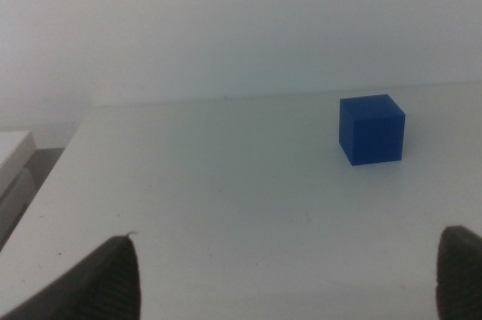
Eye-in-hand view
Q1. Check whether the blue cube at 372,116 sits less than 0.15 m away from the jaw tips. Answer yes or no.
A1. no

